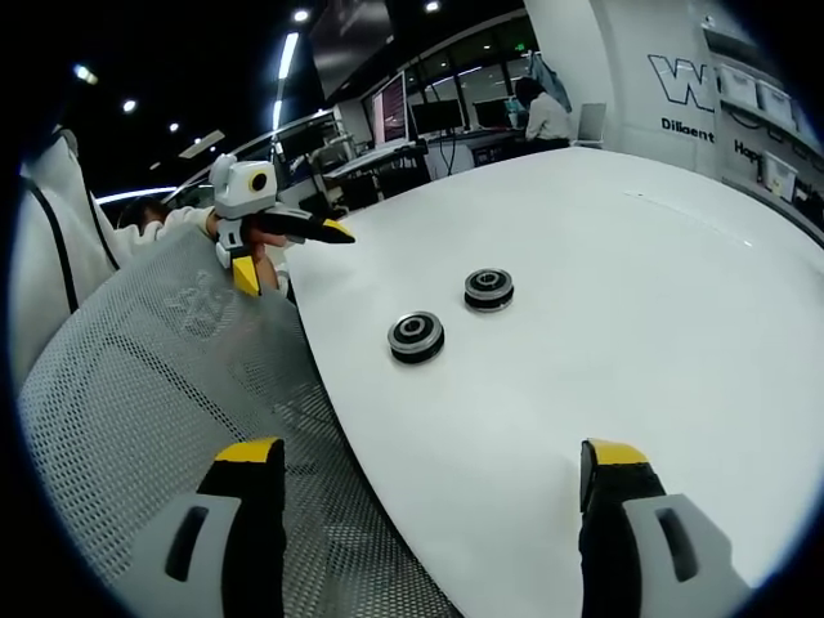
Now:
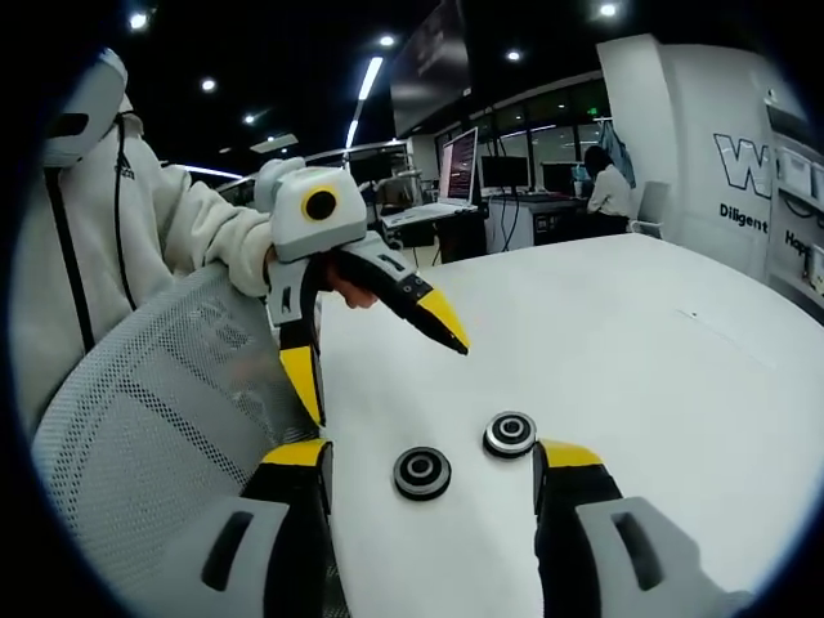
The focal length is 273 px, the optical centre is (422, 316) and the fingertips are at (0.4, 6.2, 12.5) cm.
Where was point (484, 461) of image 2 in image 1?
[469, 315]
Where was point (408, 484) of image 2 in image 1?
[404, 344]
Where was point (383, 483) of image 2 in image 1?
[379, 359]
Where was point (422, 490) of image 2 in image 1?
[418, 347]
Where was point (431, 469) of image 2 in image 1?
[423, 326]
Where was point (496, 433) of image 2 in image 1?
[474, 284]
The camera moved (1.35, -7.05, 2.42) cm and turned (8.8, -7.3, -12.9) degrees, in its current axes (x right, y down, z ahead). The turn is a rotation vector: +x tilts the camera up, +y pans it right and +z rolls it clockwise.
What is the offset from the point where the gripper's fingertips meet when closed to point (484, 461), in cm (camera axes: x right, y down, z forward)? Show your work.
In image 1: (469, 315)
Lens distortion: too large to triangulate
Depth by eye ≈ 19.4 cm
Right of the camera ≈ 5.0 cm
Down from the camera ≈ 11.7 cm
Offset = (right, down, depth) − fingertips = (5.0, 11.7, 19.4) − (0.4, 6.2, 12.5) = (4.6, 5.5, 6.9) cm
Between the fingers? no
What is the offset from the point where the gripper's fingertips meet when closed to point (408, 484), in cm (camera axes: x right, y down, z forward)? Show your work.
In image 1: (404, 344)
Lens distortion: too large to triangulate
Depth by eye ≈ 17.0 cm
Right of the camera ≈ -1.0 cm
Down from the camera ≈ 12.1 cm
Offset = (right, down, depth) − fingertips = (-1.0, 12.1, 17.0) − (0.4, 6.2, 12.5) = (-1.4, 5.9, 4.5) cm
Between the fingers? no
